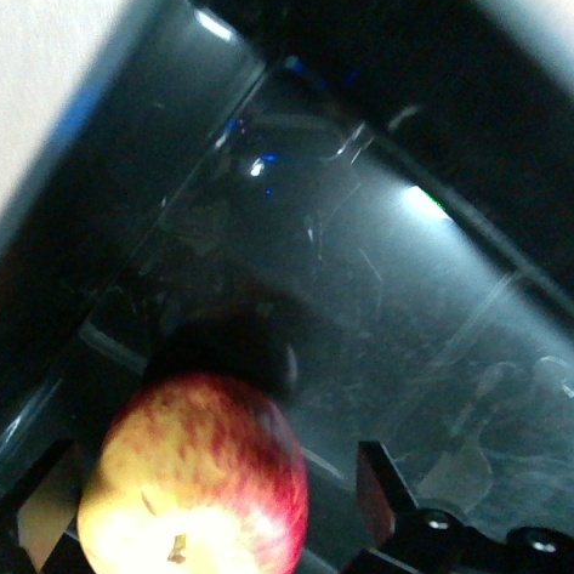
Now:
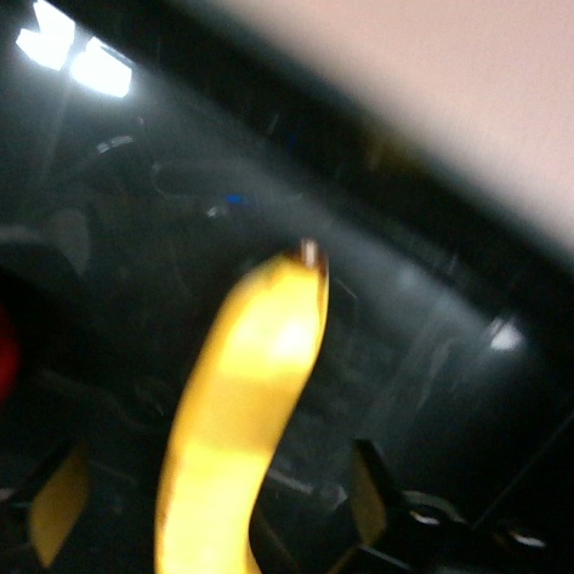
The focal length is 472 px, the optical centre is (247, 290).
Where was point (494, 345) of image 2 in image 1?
out of view
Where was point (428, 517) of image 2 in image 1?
on the gripper
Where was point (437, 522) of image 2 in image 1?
on the gripper
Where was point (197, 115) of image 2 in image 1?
[507, 252]
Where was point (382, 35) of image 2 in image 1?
out of view
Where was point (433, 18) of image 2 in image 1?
out of view
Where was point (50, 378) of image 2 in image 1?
hidden
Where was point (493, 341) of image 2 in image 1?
out of view
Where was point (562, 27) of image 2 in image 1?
out of view
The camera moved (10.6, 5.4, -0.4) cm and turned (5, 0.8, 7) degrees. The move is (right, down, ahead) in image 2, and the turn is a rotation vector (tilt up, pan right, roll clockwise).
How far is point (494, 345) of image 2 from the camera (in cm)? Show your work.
In image 1: out of view, so can't triangulate
Depth ≈ 18.9 cm
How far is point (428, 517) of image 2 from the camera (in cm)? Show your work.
In image 1: it moves with the camera, so can't triangulate
Depth ≈ 10.6 cm
